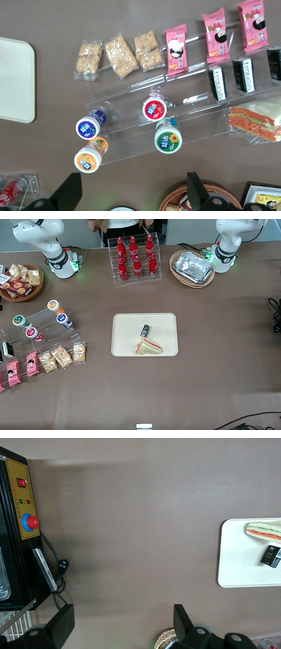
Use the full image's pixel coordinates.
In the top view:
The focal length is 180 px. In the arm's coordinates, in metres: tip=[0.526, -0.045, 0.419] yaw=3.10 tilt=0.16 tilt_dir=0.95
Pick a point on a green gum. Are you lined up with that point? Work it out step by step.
Green gum: pixel (168, 139)
Spot straight below the gripper: (153, 105)
Offset right in the picture ≈ 0.033 m
Offset up in the picture ≈ -0.055 m
Picture right, in the arm's axes = (cos(yaw), sin(yaw)) = (cos(3.10), sin(3.10)) = (-0.999, 0.042)
Picture up, in the arm's axes = (-sin(yaw), cos(yaw)) = (-0.042, -0.999)
Move = offset right * picture right + offset up * picture up = 0.033 * (-0.999, 0.042) + (-0.055) * (-0.042, -0.999) = (-0.031, 0.056) m
New position = tip + move = (0.526, -0.045) + (-0.031, 0.056) = (0.495, 0.011) m
Length of the move = sqrt((-0.031)^2 + 0.056^2) = 0.064 m
Lined up (within 0.02 m)? 0.064 >= 0.02, so no
